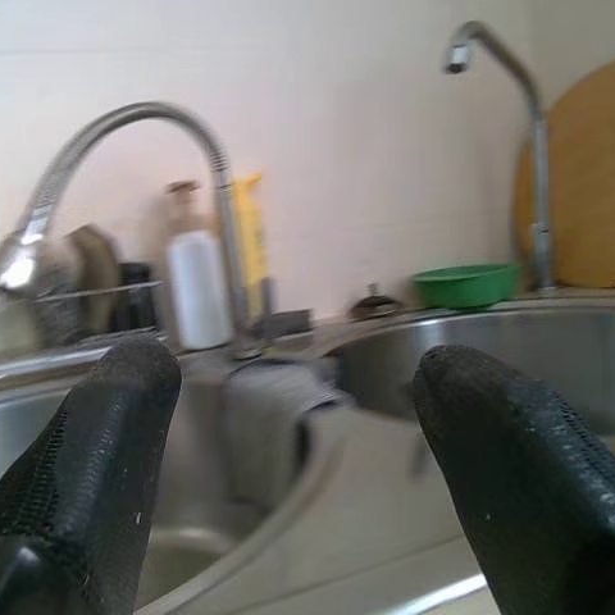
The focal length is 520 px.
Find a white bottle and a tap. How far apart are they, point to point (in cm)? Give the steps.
White bottle: at (194, 250), depth ≈ 58.7 cm
Tap: at (473, 31), depth ≈ 60.4 cm
Gap across the image ≈ 41.3 cm
Depth gap = 60.4 - 58.7 = 1.7 cm
Straight-line distance = √(gap across the image² + depth gap²) = √(41.3² + 1.7²) = 41.3 cm
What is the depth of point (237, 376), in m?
0.488
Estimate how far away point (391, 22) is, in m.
0.751
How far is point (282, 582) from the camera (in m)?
0.188
